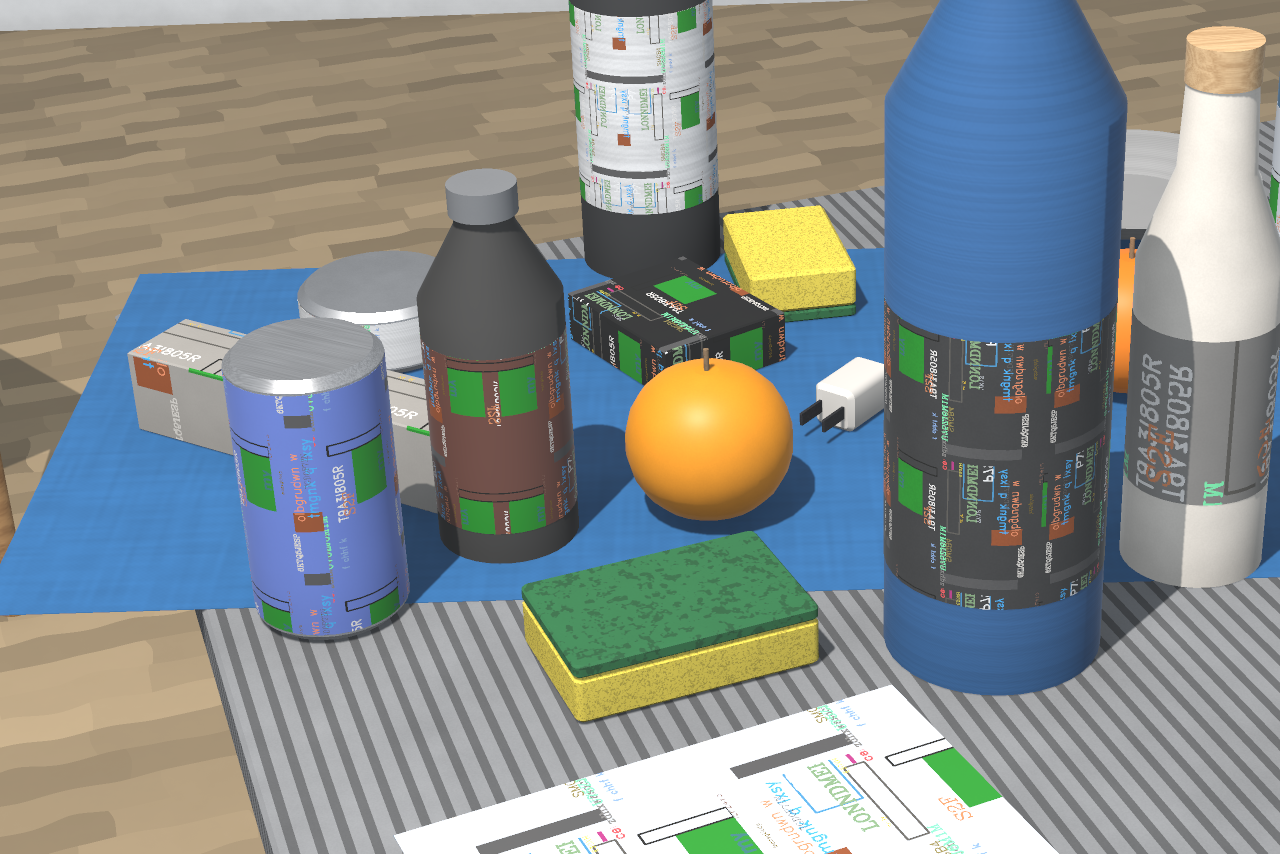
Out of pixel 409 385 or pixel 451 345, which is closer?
pixel 451 345

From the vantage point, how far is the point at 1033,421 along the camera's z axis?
0.90m

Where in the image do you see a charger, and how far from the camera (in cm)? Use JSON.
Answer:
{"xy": [848, 396], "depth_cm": 114.4}

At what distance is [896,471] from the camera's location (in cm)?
93.9

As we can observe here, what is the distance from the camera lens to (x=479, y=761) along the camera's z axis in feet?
3.06

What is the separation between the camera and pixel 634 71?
1259 mm

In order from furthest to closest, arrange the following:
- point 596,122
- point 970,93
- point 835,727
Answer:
point 596,122 → point 835,727 → point 970,93

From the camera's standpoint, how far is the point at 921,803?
878 millimetres

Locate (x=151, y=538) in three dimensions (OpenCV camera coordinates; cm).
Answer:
(-22.1, 5.0, 109.6)

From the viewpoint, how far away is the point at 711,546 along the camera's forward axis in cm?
101.3

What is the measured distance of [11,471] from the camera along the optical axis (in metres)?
2.43

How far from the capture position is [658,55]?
125.6 centimetres

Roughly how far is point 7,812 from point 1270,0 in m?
2.34

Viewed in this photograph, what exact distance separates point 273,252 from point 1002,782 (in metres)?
2.09

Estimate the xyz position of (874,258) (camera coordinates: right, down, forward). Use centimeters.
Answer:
(12.9, -9.3, 133.0)

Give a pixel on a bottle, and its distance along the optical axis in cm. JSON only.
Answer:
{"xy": [1205, 336], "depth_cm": 96.4}

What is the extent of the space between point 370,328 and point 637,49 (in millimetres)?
202

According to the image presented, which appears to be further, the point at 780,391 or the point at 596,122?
the point at 596,122

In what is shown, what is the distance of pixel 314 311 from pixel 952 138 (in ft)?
1.53
